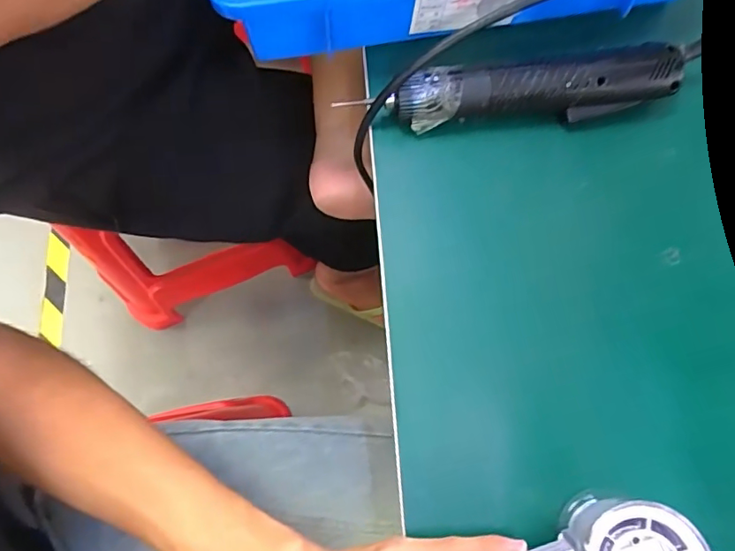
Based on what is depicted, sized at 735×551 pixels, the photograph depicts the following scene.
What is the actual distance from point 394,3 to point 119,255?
667mm

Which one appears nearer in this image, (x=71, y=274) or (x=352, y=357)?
(x=352, y=357)

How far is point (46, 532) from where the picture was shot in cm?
39.3

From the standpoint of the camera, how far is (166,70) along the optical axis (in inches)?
18.46

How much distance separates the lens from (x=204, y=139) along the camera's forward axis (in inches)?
21.01

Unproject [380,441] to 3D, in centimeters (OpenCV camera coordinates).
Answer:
(1.2, 15.0, 46.8)

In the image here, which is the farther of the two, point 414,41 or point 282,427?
point 282,427

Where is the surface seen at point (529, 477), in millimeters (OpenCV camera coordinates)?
(112, 139, 358)

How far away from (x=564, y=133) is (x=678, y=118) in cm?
8.7

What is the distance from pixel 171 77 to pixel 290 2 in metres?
0.20

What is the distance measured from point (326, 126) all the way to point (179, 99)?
0.14m

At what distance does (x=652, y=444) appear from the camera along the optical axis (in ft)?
1.14

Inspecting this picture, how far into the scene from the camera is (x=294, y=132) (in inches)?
22.91

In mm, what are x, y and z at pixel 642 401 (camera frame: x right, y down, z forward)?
(190, 87, 359)

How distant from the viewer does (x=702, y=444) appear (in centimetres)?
33.9

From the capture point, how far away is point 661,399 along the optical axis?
356 millimetres

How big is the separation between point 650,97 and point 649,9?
89mm

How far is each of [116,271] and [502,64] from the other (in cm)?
74.5

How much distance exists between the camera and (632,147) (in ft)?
1.23

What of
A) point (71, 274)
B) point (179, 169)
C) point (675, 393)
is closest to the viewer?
point (675, 393)

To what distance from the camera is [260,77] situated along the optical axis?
0.55m

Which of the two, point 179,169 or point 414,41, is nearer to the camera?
point 414,41

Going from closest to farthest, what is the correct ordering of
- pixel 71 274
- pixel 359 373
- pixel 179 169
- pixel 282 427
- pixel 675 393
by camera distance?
pixel 675 393 → pixel 282 427 → pixel 179 169 → pixel 359 373 → pixel 71 274
